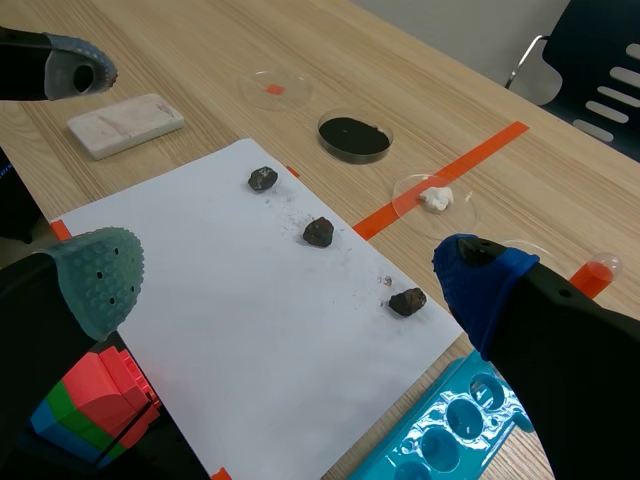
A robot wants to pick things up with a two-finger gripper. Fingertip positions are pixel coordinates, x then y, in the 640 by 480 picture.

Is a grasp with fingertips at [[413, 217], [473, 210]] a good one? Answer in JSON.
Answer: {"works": false, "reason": "slips"}

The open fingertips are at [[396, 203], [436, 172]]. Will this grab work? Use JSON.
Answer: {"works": false, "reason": "misses"}

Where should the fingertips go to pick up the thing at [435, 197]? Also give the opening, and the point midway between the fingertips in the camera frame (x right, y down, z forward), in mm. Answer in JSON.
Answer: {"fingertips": [[412, 189], [459, 211]], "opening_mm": 53, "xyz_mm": [114, -40, 410]}

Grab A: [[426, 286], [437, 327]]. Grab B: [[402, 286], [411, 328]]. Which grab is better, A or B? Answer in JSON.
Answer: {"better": "B", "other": "slips"}

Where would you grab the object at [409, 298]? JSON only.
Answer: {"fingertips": [[403, 286], [410, 328]]}

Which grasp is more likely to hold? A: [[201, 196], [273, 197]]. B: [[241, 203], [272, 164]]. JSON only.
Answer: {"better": "B", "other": "misses"}

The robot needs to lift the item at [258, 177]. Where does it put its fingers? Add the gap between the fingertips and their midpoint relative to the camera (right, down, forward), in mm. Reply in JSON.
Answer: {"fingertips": [[228, 182], [296, 184]], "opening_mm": 67, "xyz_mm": [-63, -54, 389]}

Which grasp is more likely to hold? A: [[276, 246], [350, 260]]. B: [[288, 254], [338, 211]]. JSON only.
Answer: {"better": "B", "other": "misses"}

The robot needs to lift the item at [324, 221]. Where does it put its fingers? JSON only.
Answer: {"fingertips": [[292, 229], [343, 238]]}

